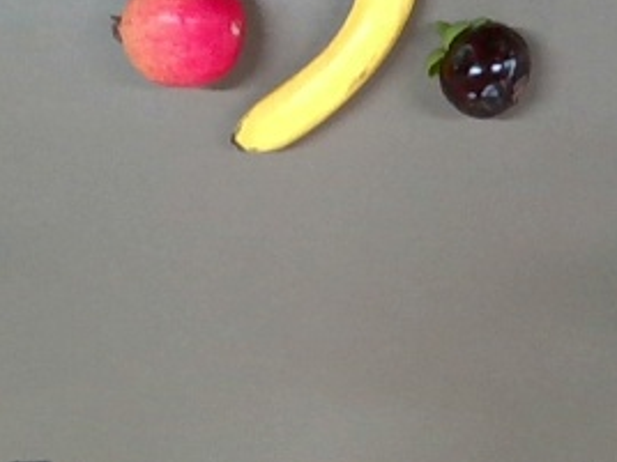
<question>How far is the banana seen at (339, 37) from where the picture was taken?</question>
<answer>~57.2 cm</answer>
<question>How far is the spot at (473, 440) from where the picture was taken?</question>
<answer>~65.5 cm</answer>
<question>How far is the spot at (583, 396) from where the picture was taken?</question>
<answer>~63.0 cm</answer>
<question>How far is the spot at (477, 343) from where the picture was taken?</question>
<answer>~63.6 cm</answer>
<question>How far is the spot at (183, 127) from where the picture was taken?</question>
<answer>~64.1 cm</answer>
